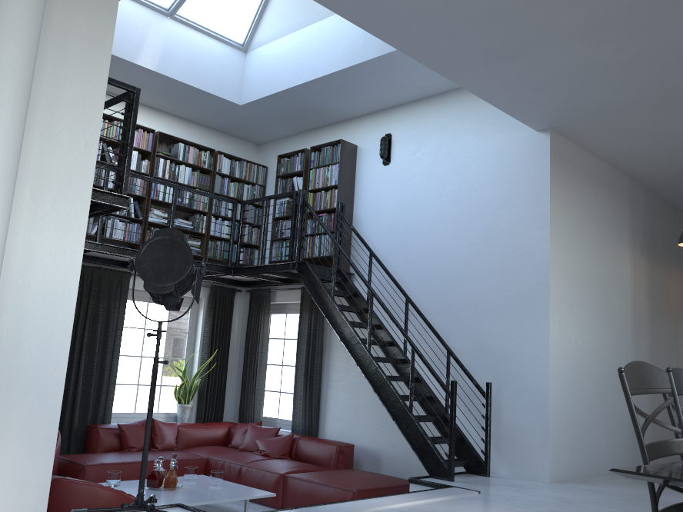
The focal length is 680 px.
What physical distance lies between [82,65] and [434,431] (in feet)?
16.9

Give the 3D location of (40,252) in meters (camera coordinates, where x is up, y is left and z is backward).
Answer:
(0.02, 1.32, -3.02)

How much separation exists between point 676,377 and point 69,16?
3057mm

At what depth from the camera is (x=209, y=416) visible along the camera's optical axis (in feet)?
29.2

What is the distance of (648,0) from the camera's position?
429cm

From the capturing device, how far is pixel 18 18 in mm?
2709

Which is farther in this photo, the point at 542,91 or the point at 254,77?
the point at 254,77

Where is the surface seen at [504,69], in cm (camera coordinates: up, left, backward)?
(150, -131, -541)

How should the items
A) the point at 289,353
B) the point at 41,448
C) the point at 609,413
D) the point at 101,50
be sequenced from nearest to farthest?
the point at 41,448 < the point at 101,50 < the point at 609,413 < the point at 289,353

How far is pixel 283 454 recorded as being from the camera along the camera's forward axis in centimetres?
772

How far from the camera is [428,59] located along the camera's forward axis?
17.5 feet

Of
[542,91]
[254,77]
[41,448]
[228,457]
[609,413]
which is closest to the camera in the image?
[41,448]

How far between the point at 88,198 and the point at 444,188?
4842 millimetres

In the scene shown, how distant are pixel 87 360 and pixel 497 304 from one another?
4608 millimetres

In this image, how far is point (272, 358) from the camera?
918 cm

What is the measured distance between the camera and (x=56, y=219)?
308 cm

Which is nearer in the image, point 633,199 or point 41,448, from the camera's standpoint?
point 41,448

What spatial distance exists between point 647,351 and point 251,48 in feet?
19.7

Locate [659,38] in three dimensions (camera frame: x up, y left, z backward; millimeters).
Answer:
(1545, -2263, -4760)

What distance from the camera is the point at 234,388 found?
9.36 meters

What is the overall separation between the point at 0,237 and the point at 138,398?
6246mm

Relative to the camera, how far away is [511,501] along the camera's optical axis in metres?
5.03

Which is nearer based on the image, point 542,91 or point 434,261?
point 542,91
